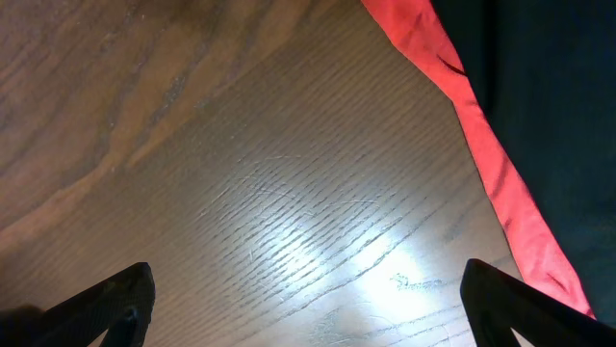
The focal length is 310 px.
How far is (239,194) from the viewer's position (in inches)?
8.56

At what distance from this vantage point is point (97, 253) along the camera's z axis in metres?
0.232

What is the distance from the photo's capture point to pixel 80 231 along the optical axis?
22.6 cm

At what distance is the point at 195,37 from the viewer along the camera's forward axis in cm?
18.5

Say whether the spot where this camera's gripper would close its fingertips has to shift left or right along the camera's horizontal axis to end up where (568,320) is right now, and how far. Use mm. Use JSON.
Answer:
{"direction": "right", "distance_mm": 51}

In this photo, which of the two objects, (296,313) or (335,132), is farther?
(296,313)

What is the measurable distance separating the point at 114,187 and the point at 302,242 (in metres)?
0.138

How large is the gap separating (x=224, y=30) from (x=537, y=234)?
10.24 inches

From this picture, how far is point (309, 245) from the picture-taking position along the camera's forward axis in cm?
23.1

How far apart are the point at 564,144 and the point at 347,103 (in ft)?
0.487

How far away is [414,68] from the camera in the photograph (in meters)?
0.192

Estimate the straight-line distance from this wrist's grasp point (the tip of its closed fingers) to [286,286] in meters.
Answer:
0.158

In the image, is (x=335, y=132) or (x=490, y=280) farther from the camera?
(x=335, y=132)

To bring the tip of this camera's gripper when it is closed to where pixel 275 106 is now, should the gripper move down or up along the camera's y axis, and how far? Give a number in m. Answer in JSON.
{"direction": "up", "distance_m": 0.077}

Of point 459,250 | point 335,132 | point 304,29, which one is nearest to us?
point 304,29

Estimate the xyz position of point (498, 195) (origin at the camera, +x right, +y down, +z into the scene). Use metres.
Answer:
(0.137, 0.016, 0.220)

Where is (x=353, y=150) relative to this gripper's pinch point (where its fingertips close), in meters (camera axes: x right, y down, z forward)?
(0.032, -0.049, 0.114)

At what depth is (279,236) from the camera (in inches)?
8.99

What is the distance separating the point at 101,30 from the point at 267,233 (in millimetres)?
165

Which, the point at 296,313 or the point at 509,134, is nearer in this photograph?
the point at 509,134

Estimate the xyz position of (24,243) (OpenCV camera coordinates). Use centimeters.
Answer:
(-20.7, 5.2, 22.8)

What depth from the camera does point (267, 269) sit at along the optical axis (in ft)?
0.777

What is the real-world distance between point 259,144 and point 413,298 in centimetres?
17.1

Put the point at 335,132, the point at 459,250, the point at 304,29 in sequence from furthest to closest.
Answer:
the point at 459,250 → the point at 335,132 → the point at 304,29

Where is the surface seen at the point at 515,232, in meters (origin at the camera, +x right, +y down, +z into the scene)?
(0.156, 0.045, 0.229)

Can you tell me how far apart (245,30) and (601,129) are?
0.777 feet

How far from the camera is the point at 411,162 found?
21.2 centimetres
